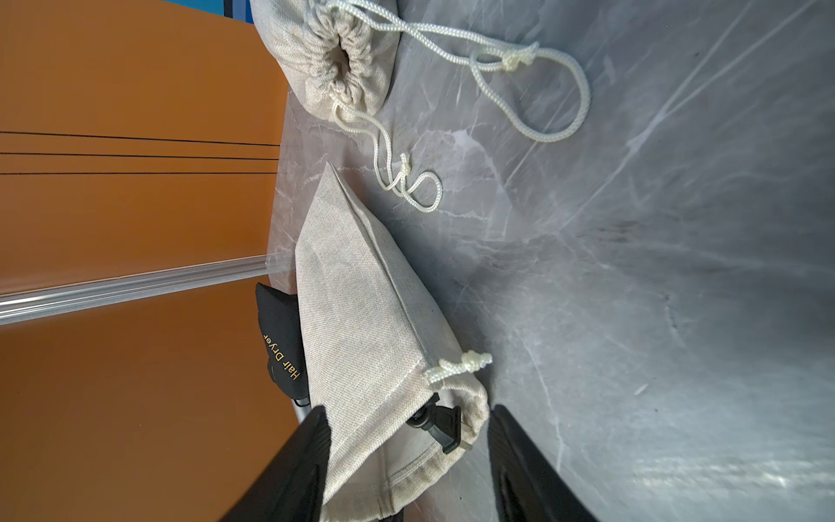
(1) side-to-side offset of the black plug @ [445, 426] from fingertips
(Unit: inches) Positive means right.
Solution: 1.0
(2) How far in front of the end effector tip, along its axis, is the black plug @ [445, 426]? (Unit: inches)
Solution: 2.7
